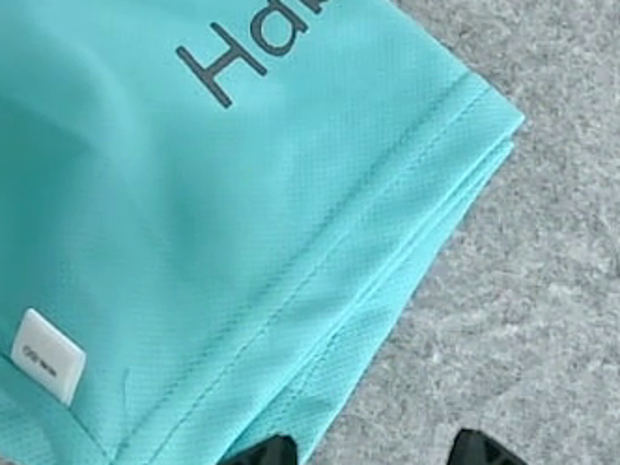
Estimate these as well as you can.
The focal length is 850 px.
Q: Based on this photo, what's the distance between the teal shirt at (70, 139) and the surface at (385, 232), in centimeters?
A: 7.5 centimeters
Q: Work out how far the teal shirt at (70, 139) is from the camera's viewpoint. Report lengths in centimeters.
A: 19.7 centimeters
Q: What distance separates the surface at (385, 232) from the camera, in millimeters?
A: 207 millimeters
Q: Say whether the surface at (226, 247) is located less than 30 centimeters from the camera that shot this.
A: yes
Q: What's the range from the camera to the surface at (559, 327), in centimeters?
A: 23.1 centimeters
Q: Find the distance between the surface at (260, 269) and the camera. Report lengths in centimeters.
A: 19.7 centimeters
